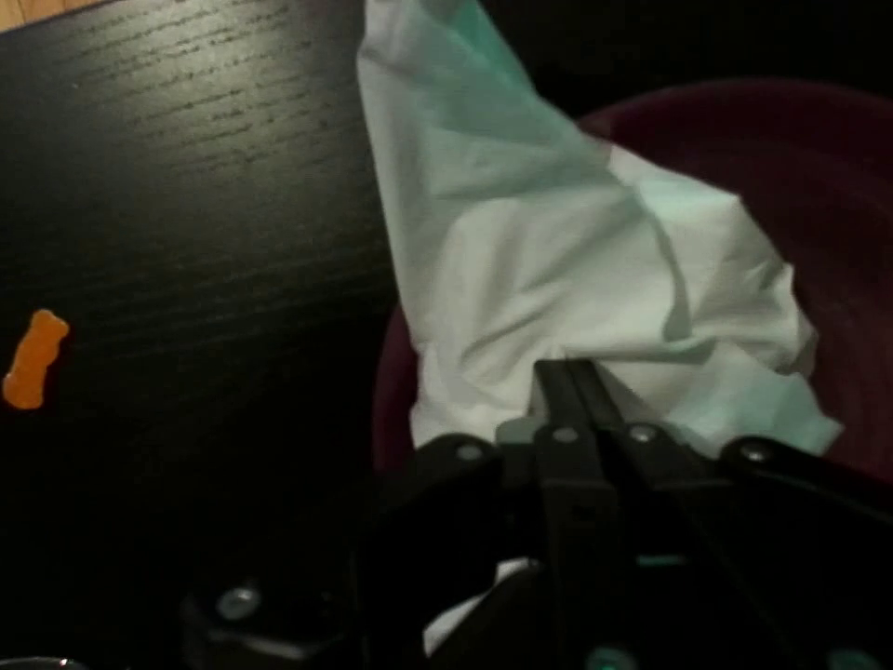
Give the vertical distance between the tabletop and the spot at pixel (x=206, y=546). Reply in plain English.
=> It's 0.000 m up.
